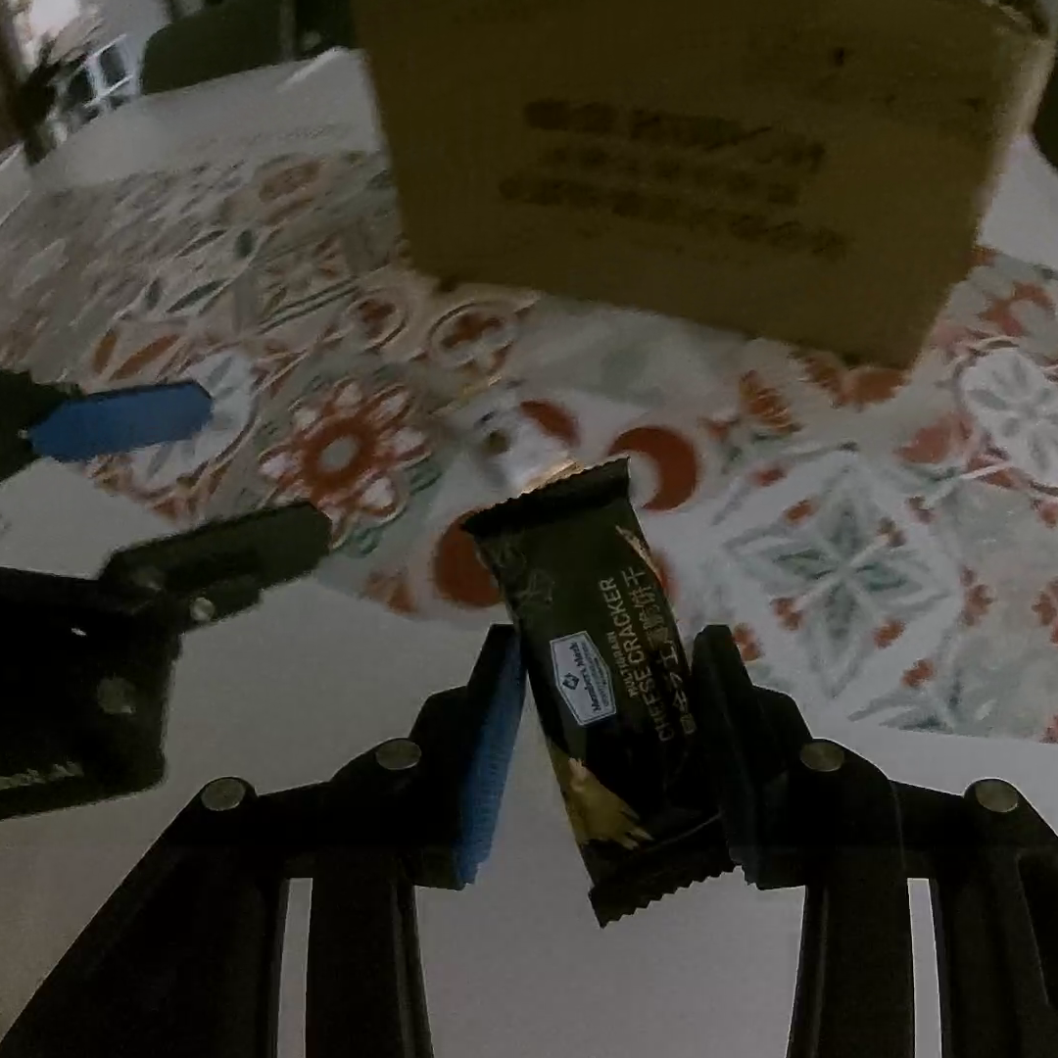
[request] Is the black cheese cracker packet narrow enough to fit between gripper fingers opened all the way to 6 centimetres?
[reply] Yep
[request] Against the black cheese cracker packet, is the cardboard box at pixel column 722, row 128 positioned right or left in this shot?
[reply] right
[request] Which way in the image, up or down, should the robot move the cardboard box at pixel column 722, row 128 to put it at the black cheese cracker packet?
[reply] down
